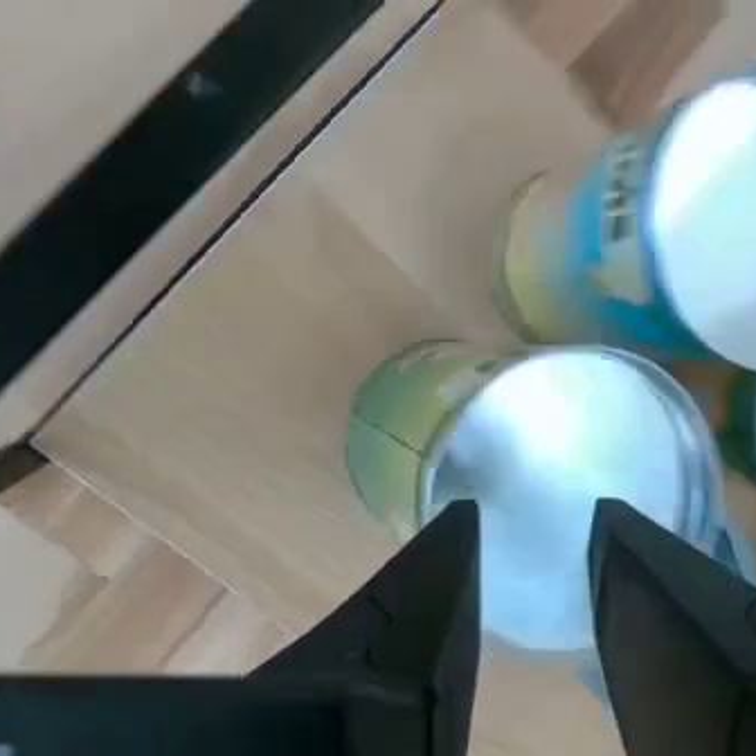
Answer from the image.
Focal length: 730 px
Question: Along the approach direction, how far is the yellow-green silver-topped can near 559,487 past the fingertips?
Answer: Looks like 3.6 cm.

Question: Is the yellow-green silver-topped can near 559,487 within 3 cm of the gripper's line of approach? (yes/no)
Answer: yes

